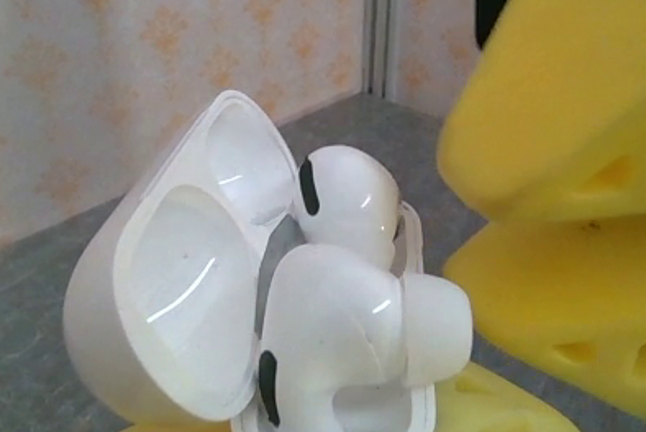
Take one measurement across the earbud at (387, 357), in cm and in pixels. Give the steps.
Actual span: about 2.1 cm
Endpoints: (263, 344), (463, 366)
Span in pixels = sqrt((463 - 263)^2 + (366 - 344)^2) = 201 px
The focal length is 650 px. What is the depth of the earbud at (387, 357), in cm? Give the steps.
Distance = focal length * actual span / span in pixels = 650 * 2.1 / 201 = 6.8 cm
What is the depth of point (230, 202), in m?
0.082
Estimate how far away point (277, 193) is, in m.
0.098
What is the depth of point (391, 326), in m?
0.063
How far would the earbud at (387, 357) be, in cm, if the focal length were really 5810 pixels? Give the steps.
Distance = focal length * actual span / span in pixels = 5810 * 2.1 / 201 = 60.7 cm
